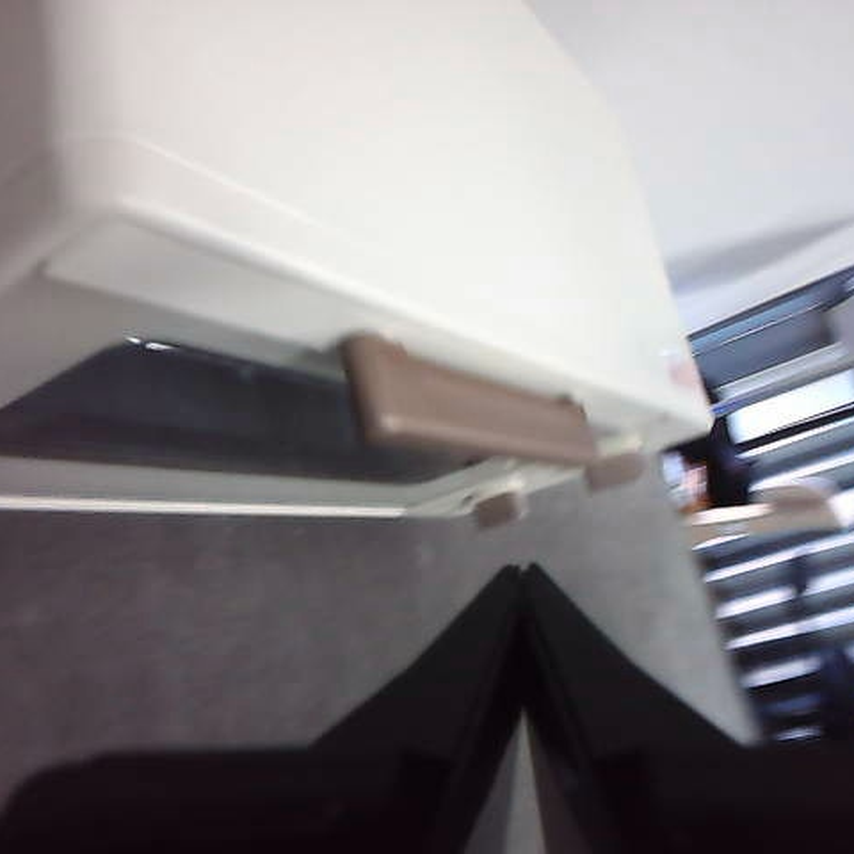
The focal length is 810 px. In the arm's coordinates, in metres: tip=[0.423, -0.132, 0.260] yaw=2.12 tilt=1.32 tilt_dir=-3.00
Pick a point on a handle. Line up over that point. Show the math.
Handle: pixel (468, 402)
Spot straight below the gripper: (323, 690)
Error right in the image ≈ 0.043 m
Error up in the image ≈ 0.109 m
Image right, in the arm's axes = (cos(yaw), sin(yaw)) = (cos(2.12), sin(2.12)) = (-0.522, 0.853)
Image up, in the arm's axes = (-sin(yaw), cos(yaw)) = (-0.853, -0.522)
Move = error right × image right + error up × image up = 0.043 × (-0.522, 0.853) + 0.109 × (-0.853, -0.522) = (-0.115, -0.020) m
New position = tip + move = (0.423, -0.132) + (-0.115, -0.020) = (0.308, -0.152) m
Length of the move = √((-0.115)² + (-0.020)²) = 0.117 m
Lined up already (within 0.02 m)? 0.117 ≥ 0.02, so no
